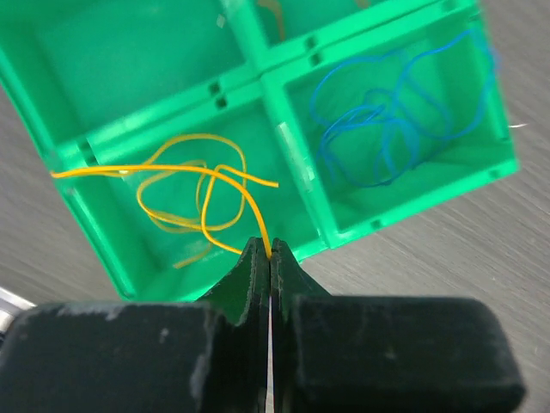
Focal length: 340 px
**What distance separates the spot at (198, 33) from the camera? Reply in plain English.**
In camera coordinates, the spot at (198, 33) has a depth of 26.7 cm.

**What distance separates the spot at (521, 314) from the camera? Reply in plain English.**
The spot at (521, 314) appears at a camera distance of 33.8 cm.

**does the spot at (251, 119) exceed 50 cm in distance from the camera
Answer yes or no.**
no

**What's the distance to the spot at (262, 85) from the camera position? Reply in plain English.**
The distance between the lens and the spot at (262, 85) is 20.2 cm.

